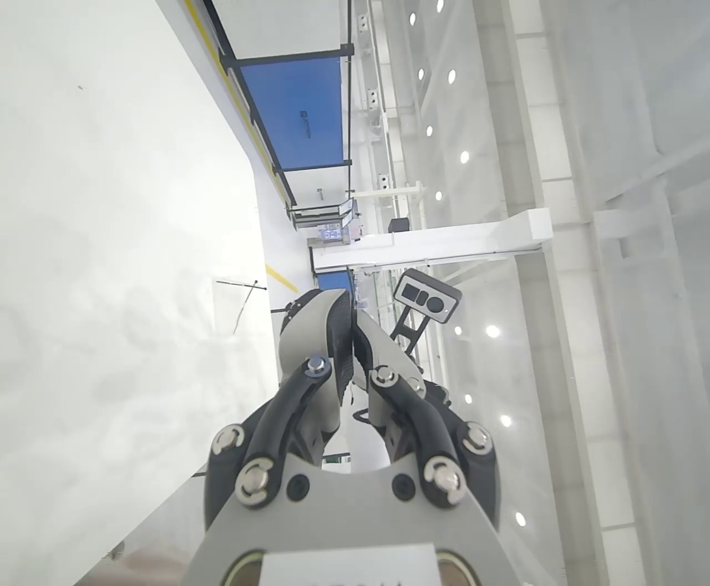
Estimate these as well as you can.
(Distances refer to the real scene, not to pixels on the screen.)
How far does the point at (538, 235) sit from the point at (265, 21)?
Estimated: 3.25 m.
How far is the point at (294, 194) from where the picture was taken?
It's 3.77 m away.
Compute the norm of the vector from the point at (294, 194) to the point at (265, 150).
Best guess: 0.94 m.
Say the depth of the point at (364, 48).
It's 4.36 m away.
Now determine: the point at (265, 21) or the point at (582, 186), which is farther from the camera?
My answer is the point at (582, 186).
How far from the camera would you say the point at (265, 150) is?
2.85 m, roughly.
